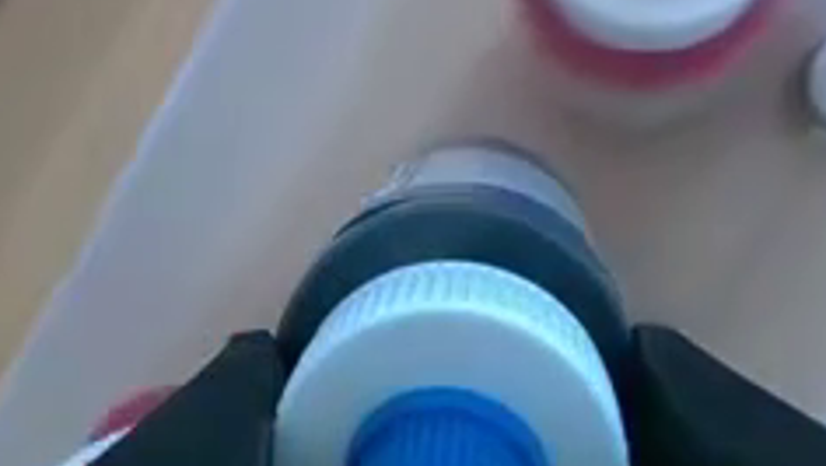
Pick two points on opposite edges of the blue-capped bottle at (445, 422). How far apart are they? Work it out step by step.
Real span ≈ 2.5 cm
Edges: (278, 422), (617, 422)
Span in pixels = 617 - 278 = 339 px
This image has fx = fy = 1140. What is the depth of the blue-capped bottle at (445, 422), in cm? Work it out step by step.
Distance from the camera = focal length · real span / span in pixels = 1140 · 2.5 / 339 = 8.4 cm
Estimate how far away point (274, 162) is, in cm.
23.3
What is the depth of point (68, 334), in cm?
24.2
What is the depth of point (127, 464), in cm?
7.7
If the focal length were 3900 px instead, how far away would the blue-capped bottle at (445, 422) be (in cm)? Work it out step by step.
Distance from the camera = focal length · real span / span in pixels = 3900 · 2.5 / 339 = 28.8 cm
